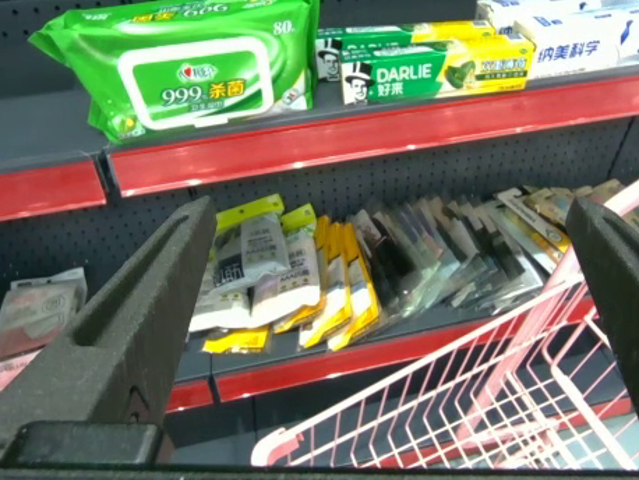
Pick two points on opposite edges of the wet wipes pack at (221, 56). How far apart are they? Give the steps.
True size ≈ 18.7 cm
Endpoints: (80, 78), (315, 43)
Size in the image = sqrt((315 - 80)^2 + (78 - 43)^2) = 238 px
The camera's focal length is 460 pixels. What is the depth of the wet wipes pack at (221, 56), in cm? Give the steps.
Depth = focal length * true size / size in the image = 460 * 18.7 / 238 = 36.1 cm
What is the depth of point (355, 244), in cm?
79.6
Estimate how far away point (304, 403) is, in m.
0.99
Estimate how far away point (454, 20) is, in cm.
63.7
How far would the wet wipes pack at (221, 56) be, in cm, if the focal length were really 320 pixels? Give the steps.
Depth = focal length * true size / size in the image = 320 * 18.7 / 238 = 25.1 cm
